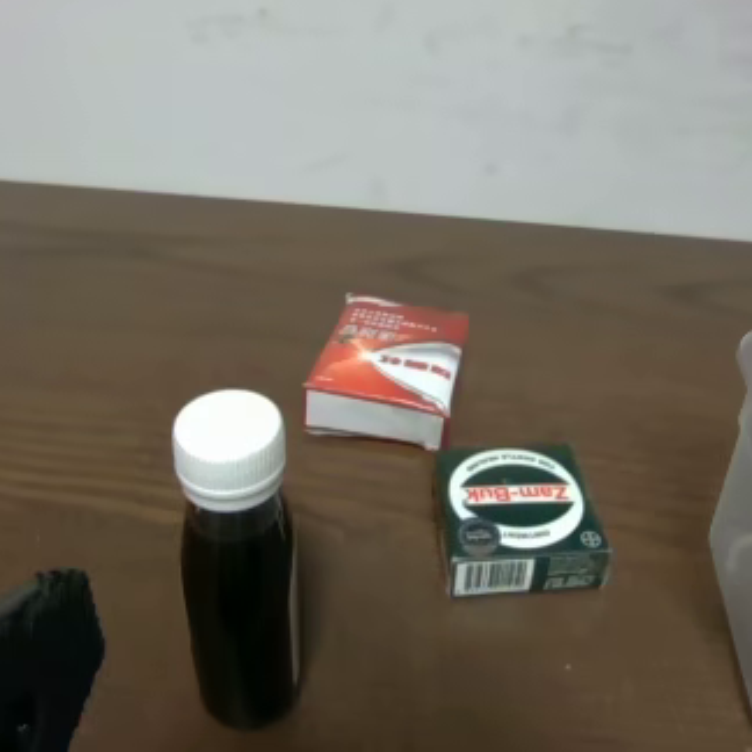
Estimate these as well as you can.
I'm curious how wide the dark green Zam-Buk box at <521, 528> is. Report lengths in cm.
6.2 centimeters
